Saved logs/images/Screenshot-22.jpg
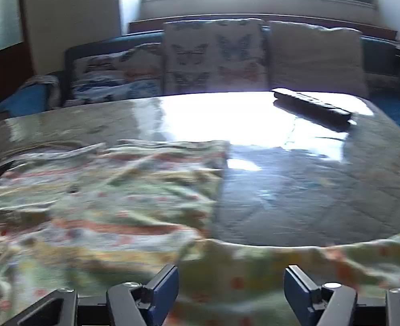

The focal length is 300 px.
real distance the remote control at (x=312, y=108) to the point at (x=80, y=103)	147 centimetres
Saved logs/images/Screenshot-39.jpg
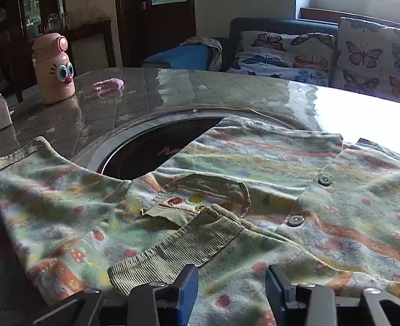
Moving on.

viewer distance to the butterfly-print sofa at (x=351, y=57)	149 centimetres
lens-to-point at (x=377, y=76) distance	141 centimetres
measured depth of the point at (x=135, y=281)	18 centimetres
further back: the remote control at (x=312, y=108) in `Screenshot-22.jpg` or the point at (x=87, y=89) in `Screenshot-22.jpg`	the point at (x=87, y=89) in `Screenshot-22.jpg`
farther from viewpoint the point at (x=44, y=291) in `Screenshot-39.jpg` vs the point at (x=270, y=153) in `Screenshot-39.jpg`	the point at (x=270, y=153) in `Screenshot-39.jpg`
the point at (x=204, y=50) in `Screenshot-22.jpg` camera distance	170 centimetres
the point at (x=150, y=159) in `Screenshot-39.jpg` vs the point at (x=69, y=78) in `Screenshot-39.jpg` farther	the point at (x=69, y=78) in `Screenshot-39.jpg`
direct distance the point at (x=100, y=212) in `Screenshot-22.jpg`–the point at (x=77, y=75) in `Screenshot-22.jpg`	180 centimetres
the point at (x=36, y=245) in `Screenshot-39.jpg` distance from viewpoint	22 centimetres
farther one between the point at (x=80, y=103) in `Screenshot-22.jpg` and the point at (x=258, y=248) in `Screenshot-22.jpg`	the point at (x=80, y=103) in `Screenshot-22.jpg`
